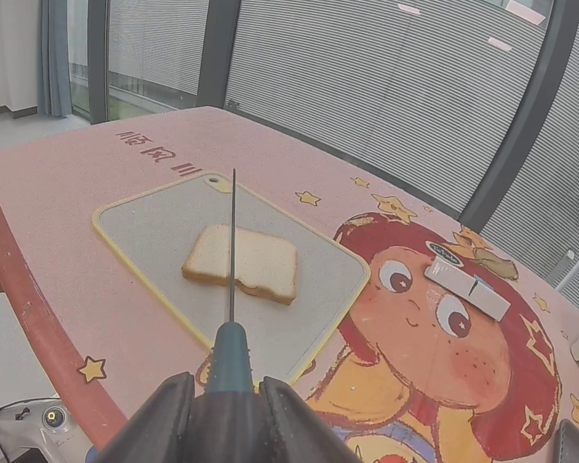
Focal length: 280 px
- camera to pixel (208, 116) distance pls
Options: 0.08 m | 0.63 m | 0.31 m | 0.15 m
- 0.63 m
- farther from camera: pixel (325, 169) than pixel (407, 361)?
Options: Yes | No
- Yes
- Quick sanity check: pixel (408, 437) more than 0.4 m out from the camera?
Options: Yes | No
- No
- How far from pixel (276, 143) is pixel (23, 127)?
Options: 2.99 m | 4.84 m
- 2.99 m
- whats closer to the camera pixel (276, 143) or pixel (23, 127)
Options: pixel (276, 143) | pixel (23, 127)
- pixel (276, 143)
